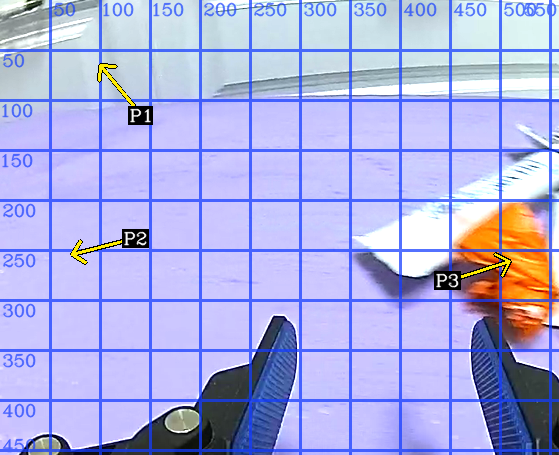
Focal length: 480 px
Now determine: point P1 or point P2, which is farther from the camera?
point P1
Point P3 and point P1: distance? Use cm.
62.5
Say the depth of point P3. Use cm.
18.9
